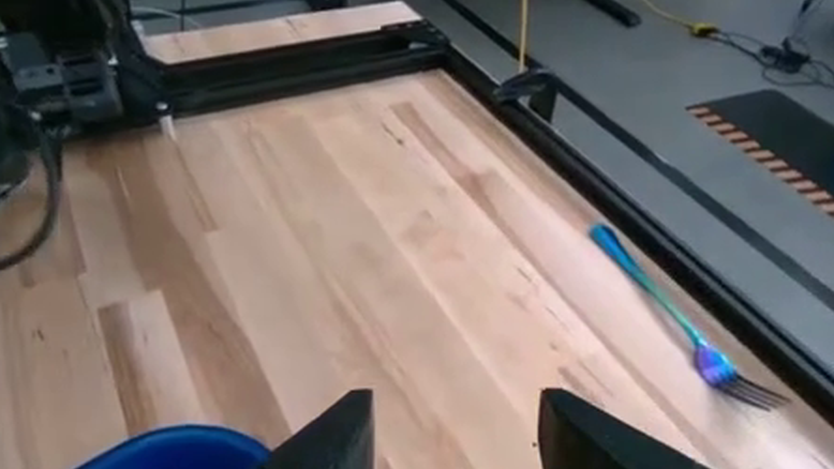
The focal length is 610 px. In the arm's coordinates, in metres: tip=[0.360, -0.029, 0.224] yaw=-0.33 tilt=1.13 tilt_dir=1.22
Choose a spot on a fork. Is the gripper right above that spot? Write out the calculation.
Fork: pixel (722, 376)
Going straight down, the gripper lands: below the picture
Error right in the picture: about 0.215 m
Error up in the picture: about 0.196 m
Picture right, in the arm's axes = (cos(yaw), sin(yaw)) = (cos(-0.33), sin(-0.33)) = (0.946, -0.324)
Picture up, in the arm's axes = (-sin(yaw), cos(yaw)) = (0.324, 0.946)
Move = error right * picture right + error up * picture up = 0.215 * (0.946, -0.324) + 0.196 * (0.324, 0.946) = (0.267, 0.116) m
Goal = tip + move = (0.360, -0.029) + (0.267, 0.116) = (0.627, 0.087) m
Length of the move = sqrt(0.267^2 + 0.116^2) = 0.291 m
Lined up (within 0.02 m)? 0.291 >= 0.02, so no
